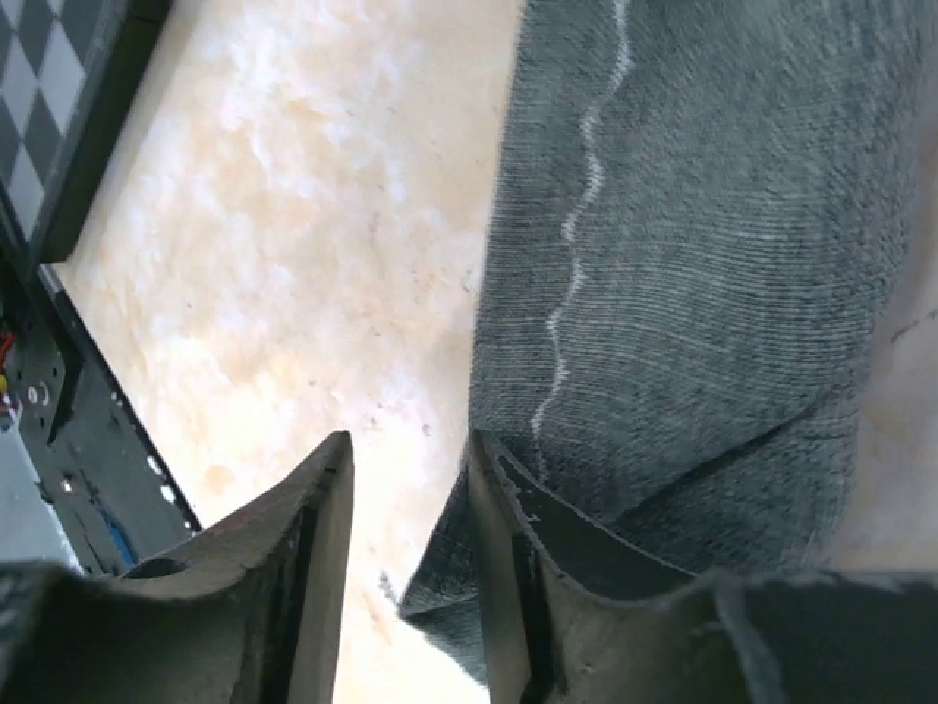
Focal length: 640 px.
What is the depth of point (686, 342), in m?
0.12
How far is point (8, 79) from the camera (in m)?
0.32
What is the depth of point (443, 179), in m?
0.18
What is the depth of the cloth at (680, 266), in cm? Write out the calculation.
Actual size ≈ 7.8 cm
Edges: (489, 240), (888, 296)
Size in pixels = sqrt((888 - 489)^2 + (296 - 240)^2) = 403 px
Distance from the camera = focal length * actual size / size in pixels = 640 * 7.8 / 403 = 12.4 cm
